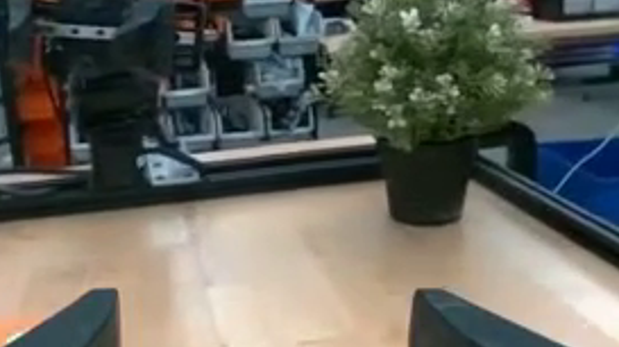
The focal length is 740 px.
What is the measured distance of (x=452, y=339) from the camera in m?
0.093

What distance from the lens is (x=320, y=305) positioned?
0.526 meters

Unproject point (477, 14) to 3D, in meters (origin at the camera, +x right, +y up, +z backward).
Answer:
(0.123, 0.119, -0.584)

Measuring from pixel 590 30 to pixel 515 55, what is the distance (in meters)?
2.051

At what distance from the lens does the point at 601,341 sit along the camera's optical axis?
0.472m

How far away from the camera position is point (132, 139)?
28.56 inches

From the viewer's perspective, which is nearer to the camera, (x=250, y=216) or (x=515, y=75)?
(x=515, y=75)

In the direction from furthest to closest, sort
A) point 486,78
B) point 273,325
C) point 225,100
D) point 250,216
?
point 225,100
point 250,216
point 486,78
point 273,325

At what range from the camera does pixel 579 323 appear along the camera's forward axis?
0.493 meters

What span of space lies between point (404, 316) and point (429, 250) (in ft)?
0.371

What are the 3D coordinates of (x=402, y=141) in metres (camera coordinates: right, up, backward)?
(0.069, 0.024, -0.594)

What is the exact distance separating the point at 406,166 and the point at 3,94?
7.607 feet

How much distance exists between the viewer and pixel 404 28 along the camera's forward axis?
1.931ft

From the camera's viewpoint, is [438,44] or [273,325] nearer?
[273,325]

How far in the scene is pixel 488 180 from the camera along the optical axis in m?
0.749

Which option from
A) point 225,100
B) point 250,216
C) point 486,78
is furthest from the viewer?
point 225,100

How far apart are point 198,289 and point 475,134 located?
25.4 cm

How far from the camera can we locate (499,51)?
576 mm

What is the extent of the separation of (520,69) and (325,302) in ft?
0.758

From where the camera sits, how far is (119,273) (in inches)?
22.90

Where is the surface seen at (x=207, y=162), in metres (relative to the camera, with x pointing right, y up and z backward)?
(-0.115, 0.012, -0.806)

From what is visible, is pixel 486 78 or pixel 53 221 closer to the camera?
pixel 486 78

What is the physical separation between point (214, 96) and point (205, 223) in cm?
172.0
